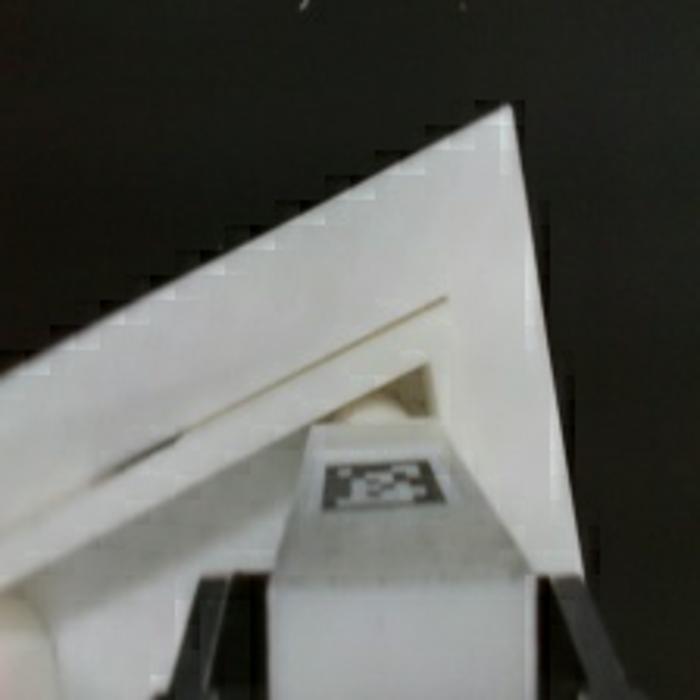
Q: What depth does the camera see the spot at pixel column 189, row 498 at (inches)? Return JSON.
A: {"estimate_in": 5.9}
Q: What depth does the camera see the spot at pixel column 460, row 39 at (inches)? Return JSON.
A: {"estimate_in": 5.5}
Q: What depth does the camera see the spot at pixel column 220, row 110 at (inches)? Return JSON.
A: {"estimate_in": 5.7}
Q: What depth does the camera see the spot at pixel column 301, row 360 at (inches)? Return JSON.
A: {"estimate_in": 4.7}
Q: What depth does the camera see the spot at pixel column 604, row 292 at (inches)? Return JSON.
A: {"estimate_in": 5.6}
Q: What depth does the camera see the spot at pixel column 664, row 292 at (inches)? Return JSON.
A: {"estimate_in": 5.5}
